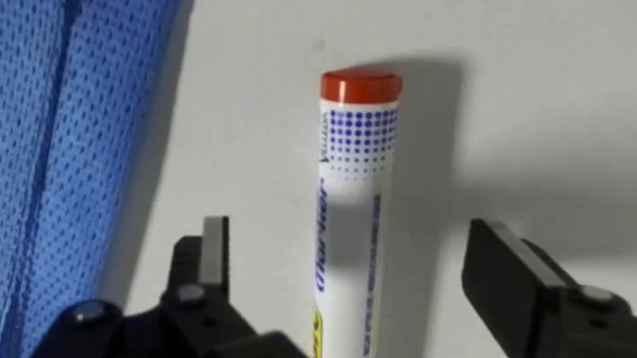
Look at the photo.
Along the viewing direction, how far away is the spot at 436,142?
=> About 18.9 cm
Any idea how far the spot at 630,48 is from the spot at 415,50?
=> About 5.3 cm
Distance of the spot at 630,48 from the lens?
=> About 17.9 cm
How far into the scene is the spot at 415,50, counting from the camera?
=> About 18.2 cm
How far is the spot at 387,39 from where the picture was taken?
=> About 18.1 cm
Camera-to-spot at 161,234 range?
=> About 20.2 cm
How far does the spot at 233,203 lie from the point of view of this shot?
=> About 19.8 cm
